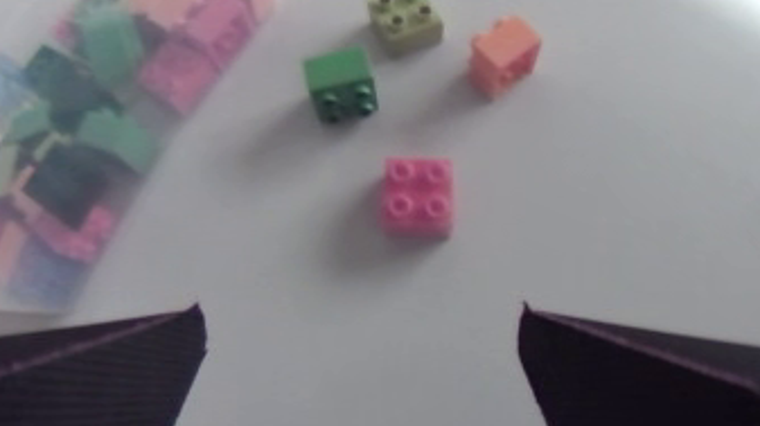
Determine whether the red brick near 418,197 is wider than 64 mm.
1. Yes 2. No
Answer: 2. No
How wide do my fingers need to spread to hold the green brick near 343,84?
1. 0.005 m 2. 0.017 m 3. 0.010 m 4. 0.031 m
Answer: 4. 0.031 m
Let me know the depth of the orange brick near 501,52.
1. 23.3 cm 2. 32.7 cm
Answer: 1. 23.3 cm
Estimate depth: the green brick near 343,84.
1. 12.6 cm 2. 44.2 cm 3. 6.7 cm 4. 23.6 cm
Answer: 4. 23.6 cm
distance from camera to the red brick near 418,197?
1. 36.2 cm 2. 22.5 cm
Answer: 2. 22.5 cm
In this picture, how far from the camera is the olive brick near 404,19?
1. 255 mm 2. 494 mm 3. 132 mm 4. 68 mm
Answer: 1. 255 mm
